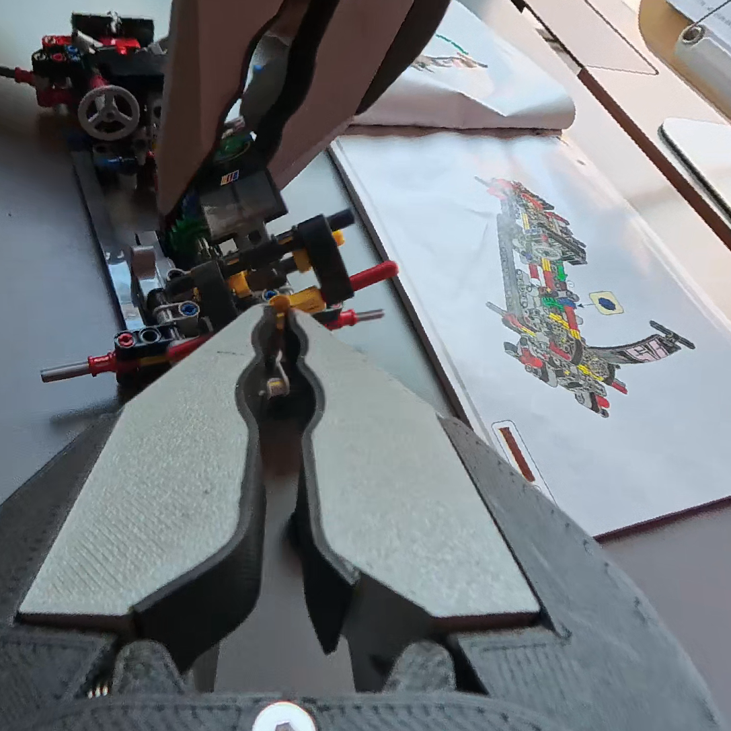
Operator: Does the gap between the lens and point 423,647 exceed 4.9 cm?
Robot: Yes
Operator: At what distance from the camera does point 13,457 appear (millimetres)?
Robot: 154
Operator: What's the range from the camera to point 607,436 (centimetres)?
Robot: 24.9
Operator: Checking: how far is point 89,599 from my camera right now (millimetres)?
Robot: 61
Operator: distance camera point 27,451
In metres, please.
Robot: 0.157
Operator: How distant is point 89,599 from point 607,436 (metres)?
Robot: 0.229
